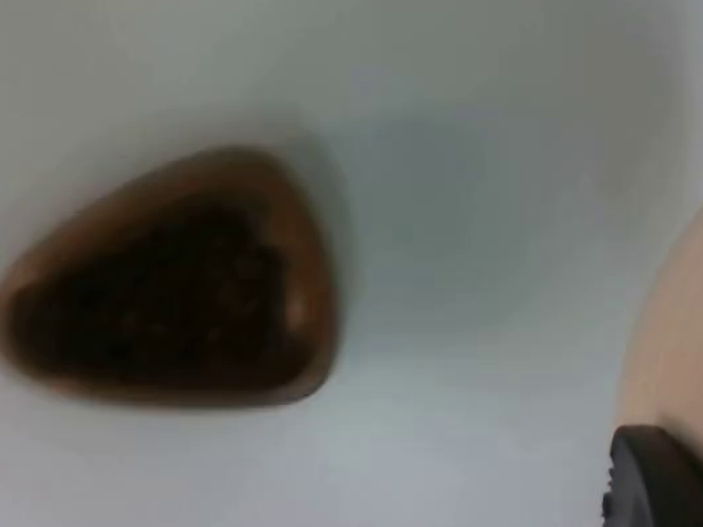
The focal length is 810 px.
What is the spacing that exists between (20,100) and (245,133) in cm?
6.1

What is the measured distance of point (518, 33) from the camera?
0.828 ft

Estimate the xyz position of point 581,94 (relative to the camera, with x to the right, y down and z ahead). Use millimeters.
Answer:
(73, -54, 260)

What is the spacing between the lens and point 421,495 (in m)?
0.268

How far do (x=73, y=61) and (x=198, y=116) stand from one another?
1.42 inches

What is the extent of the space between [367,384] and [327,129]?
81 mm

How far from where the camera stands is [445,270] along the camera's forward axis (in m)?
0.259

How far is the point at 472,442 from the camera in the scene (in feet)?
0.885

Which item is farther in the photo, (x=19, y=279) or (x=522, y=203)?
(x=522, y=203)

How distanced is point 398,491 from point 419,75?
0.436 feet

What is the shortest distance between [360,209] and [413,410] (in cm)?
6.8

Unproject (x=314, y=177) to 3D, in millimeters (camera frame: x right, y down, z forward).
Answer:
(-11, -26, 245)

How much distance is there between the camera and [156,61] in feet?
0.754

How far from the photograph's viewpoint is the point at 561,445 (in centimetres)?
27.7

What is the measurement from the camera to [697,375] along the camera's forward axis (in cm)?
11.3

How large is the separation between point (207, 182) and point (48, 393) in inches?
3.00

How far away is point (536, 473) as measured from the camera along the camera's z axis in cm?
27.7

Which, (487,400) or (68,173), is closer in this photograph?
(68,173)

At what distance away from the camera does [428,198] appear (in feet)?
0.833

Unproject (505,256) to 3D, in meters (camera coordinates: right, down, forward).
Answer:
(0.050, -0.002, 0.263)

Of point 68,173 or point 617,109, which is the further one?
point 617,109
